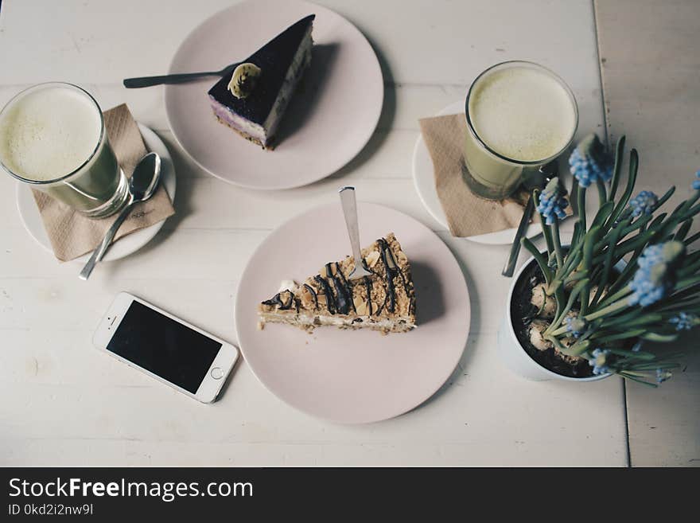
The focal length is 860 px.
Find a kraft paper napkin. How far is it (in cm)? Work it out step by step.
Location: (92, 230)
Endpoints: (59, 259), (141, 138)
Span in the image = sqrt((141 - 59)**2 + (259 - 138)**2) = 146 px
True span ~ 13.1 cm
Depth = focal length * true span / span in the image = 860 * 13.1 / 146 = 77.2 cm
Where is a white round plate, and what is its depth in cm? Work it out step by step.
Location: (353, 353)
Endpoints: (235, 304), (466, 337)
Span in the image = sqrt((466 - 235)**2 + (337 - 304)**2) = 233 px
True span ~ 20.5 cm
Depth = focal length * true span / span in the image = 860 * 20.5 / 233 = 75.7 cm
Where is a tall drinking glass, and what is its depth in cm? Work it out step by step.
Location: (515, 125)
Endpoints: (476, 193), (547, 69)
Span in the image = sqrt((547 - 476)**2 + (193 - 69)**2) = 143 px
True span ~ 12.4 cm
Depth = focal length * true span / span in the image = 860 * 12.4 / 143 = 74.6 cm
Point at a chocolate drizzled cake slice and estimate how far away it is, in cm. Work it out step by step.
Location: (350, 296)
Endpoints: (258, 312), (412, 282)
Span in the image = sqrt((412 - 258)**2 + (312 - 282)**2) = 157 px
True span ~ 13.6 cm
Depth = focal length * true span / span in the image = 860 * 13.6 / 157 = 74.5 cm
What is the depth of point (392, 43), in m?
0.835
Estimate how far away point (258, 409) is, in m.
0.755
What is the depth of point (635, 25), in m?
0.836
